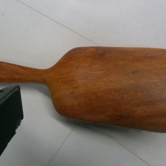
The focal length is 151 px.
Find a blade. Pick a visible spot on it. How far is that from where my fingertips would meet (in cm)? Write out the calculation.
Where the fingertips would meet: at (93, 91), depth ≈ 11.2 cm
Blade: at (115, 86), depth ≈ 14.1 cm
Ahead = object depth - fingertip depth = 14.1 - 11.2 = 2.9 cm
Right of the fingertips ≈ 2.3 cm
Down from the fingertips ≈ -0.3 cm
Distance = √(ahead² + right² + down²) = √(2.9² + 2.3² + (-0.3)²) = 3.7 cm
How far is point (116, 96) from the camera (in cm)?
13.8
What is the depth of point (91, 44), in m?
0.213
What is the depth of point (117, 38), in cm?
21.4
